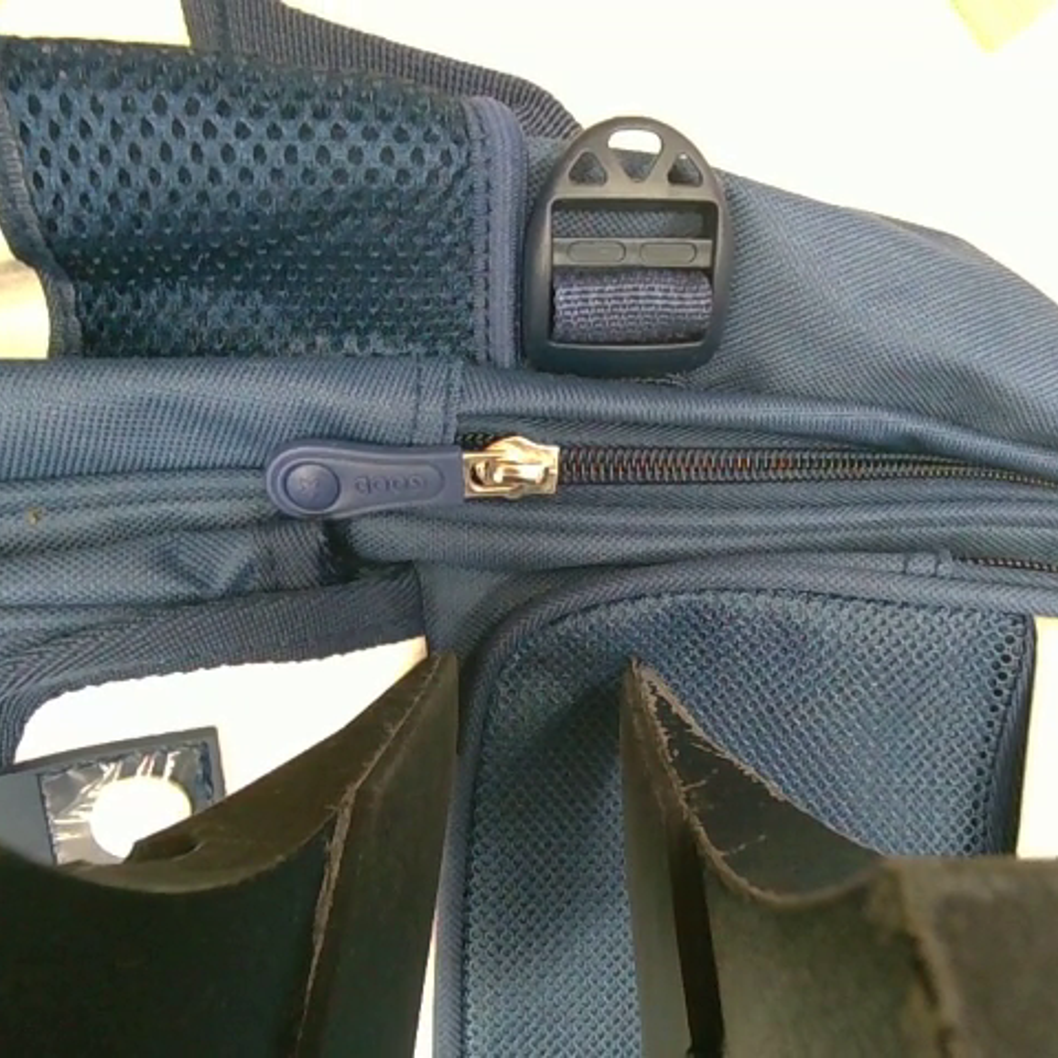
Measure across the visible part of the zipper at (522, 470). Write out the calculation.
Real size ≈ 11.1 cm
Endpoints: (267, 481), (908, 455)
Apparent size = sqrt((908 - 267)^2 + (481 - 455)^2) = 642 px
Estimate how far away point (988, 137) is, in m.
0.180
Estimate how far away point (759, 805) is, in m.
0.087
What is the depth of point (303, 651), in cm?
14.6
